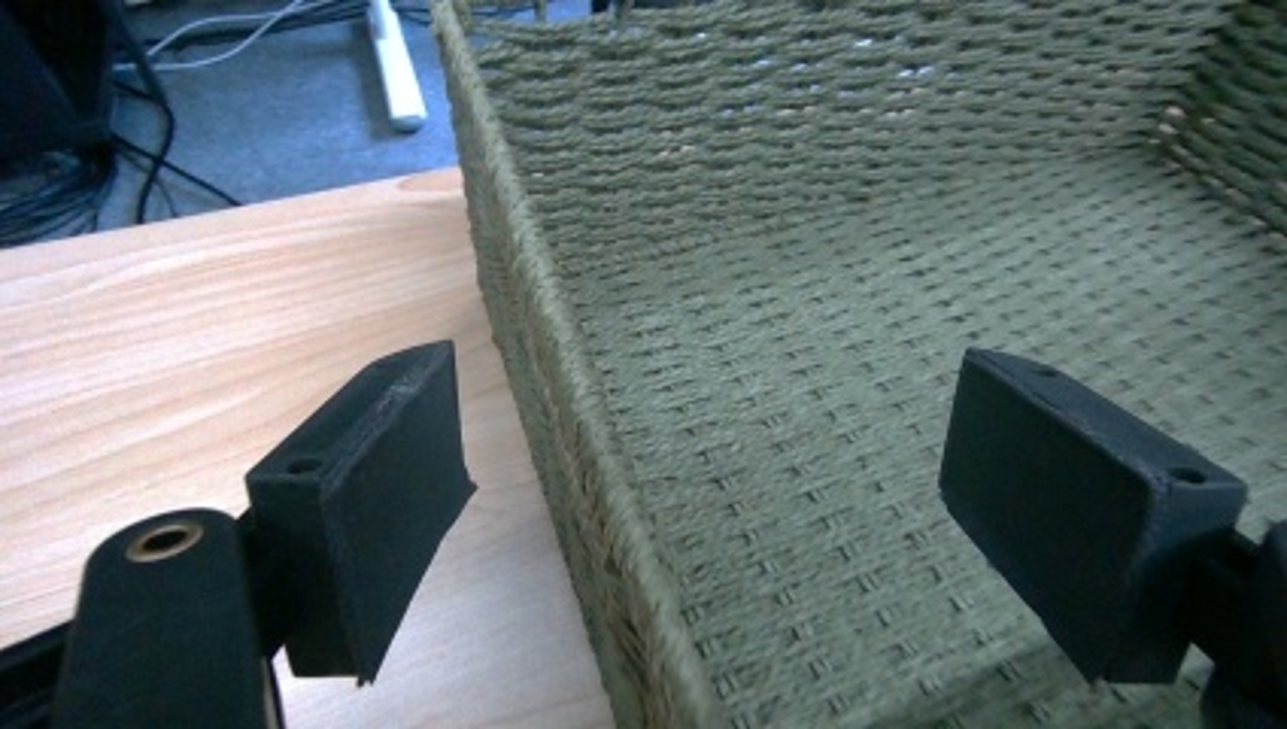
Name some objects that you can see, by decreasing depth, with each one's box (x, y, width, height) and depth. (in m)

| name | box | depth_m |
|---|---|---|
| white power strip | [367, 0, 61, 134] | 1.373 |
| green woven basket | [434, 0, 853, 726] | 0.295 |

